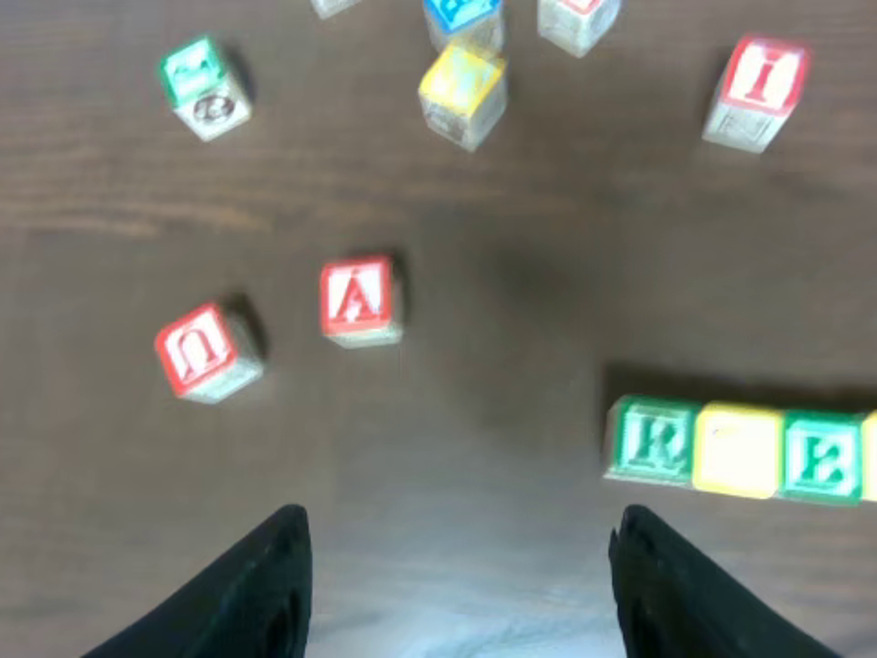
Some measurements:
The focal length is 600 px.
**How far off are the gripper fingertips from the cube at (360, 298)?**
around 17.2 centimetres

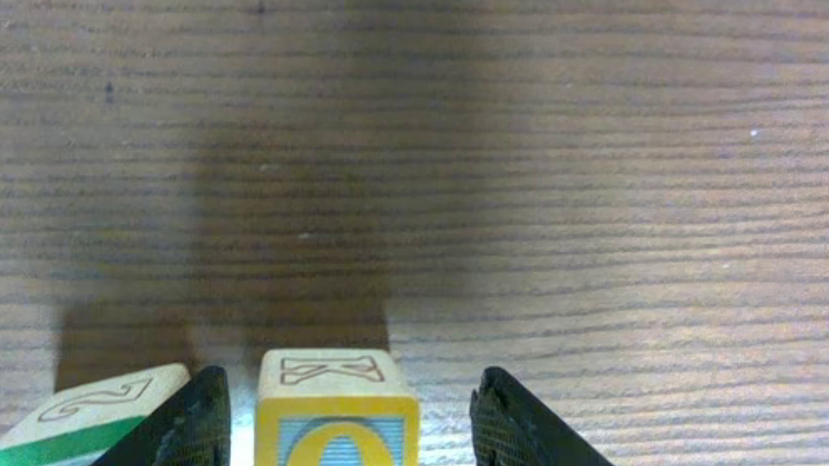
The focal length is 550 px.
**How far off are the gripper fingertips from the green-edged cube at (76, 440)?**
around 4.6 centimetres

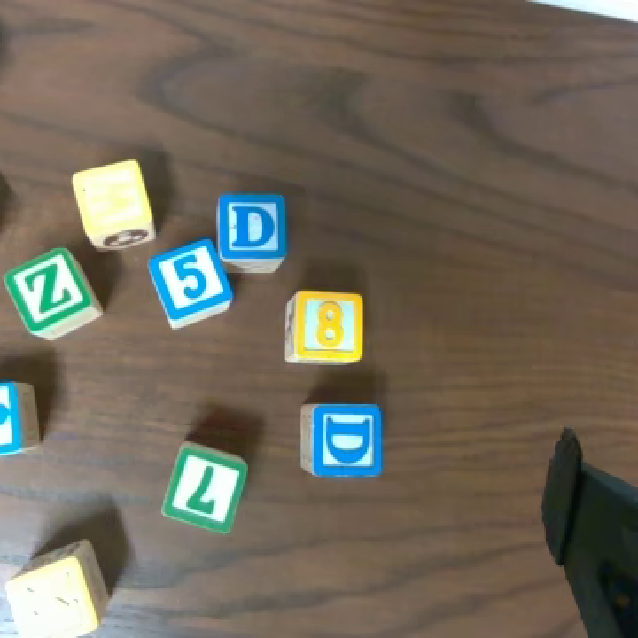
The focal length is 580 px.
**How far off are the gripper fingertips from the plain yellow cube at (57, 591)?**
around 17.4 centimetres

